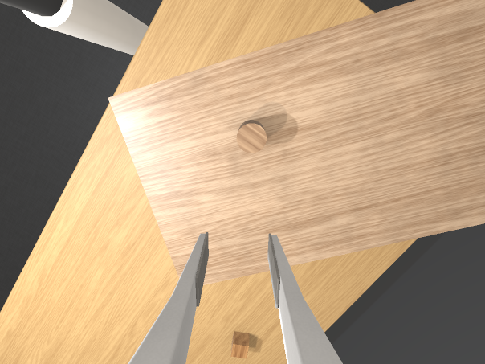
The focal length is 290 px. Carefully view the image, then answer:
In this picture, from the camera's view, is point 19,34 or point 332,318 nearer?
point 332,318

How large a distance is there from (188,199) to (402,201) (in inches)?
15.51

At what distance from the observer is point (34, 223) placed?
4.744 ft

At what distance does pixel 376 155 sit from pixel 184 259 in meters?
0.413

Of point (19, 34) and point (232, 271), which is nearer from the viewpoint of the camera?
point (232, 271)

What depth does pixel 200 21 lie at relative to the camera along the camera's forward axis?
449mm

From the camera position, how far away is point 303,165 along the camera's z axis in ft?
1.690

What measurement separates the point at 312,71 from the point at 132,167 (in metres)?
0.360

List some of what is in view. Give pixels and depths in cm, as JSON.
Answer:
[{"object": "cube", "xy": [240, 344], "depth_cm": 59.9}, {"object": "cylinder", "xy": [251, 136], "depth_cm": 44.3}]

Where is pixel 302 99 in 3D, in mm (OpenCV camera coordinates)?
(102, -138, 481)

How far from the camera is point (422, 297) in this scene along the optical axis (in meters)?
0.629

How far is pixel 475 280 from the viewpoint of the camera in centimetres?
55.7

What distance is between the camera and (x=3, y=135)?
1312 mm

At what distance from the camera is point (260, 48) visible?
0.459 m

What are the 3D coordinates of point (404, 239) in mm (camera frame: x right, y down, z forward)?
(308, 109, 553)

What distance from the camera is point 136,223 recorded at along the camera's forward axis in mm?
559

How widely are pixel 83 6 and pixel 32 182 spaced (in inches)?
48.53
